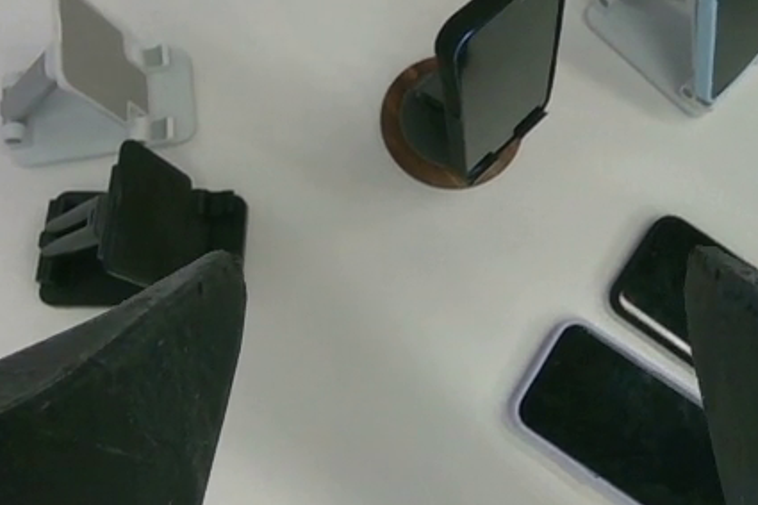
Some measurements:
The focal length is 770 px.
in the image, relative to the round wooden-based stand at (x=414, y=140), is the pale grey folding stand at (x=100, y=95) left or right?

left

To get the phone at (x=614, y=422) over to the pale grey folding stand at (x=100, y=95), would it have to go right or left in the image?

left

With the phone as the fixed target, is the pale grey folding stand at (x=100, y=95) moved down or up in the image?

down

